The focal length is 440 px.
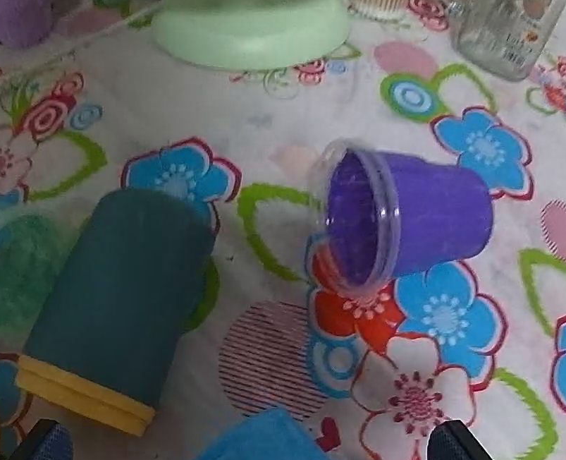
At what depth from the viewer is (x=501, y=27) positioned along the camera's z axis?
12.04 inches

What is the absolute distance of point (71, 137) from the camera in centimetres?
28.4

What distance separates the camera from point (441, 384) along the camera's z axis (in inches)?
8.18

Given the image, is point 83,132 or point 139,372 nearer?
point 139,372

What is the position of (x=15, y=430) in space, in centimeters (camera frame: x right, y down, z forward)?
(-14.2, 10.2, 18.1)

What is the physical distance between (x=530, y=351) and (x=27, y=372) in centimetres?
26.2

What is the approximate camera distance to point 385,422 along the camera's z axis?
19.6 centimetres

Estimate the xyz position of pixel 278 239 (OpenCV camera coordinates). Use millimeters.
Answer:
(-3, 5, 246)

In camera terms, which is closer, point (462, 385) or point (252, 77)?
point (462, 385)

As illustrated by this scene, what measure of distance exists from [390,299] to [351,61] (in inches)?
8.09

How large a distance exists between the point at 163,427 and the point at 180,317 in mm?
58

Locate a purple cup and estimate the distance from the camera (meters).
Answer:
[401,221], 0.180 meters

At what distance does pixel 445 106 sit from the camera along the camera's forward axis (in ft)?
1.041

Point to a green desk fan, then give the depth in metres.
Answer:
(246, 17), 0.329 metres

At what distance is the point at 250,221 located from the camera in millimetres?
251

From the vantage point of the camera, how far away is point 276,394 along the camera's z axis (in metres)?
0.201

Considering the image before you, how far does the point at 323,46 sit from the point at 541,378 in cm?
28.9

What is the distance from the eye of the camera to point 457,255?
0.700ft
